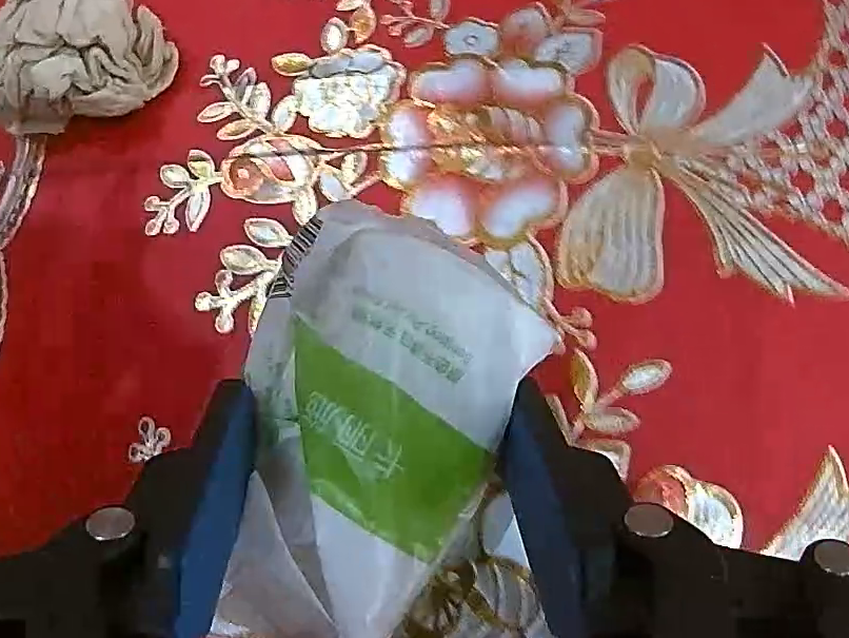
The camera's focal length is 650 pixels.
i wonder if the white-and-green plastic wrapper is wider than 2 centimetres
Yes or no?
yes
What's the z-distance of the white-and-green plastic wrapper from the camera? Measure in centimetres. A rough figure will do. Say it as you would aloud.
eleven centimetres
